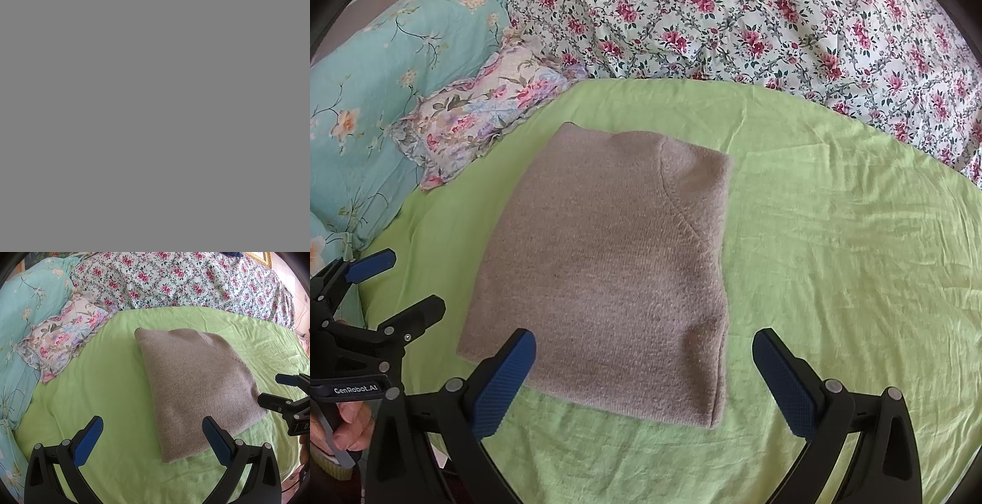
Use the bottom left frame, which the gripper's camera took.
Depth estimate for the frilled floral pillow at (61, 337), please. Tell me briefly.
I'd estimate 32.1 centimetres.
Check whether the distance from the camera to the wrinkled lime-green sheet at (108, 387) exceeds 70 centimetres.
No
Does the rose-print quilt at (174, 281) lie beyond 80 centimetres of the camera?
No
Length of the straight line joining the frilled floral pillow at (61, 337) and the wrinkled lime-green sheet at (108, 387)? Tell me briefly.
About 28.8 centimetres apart.
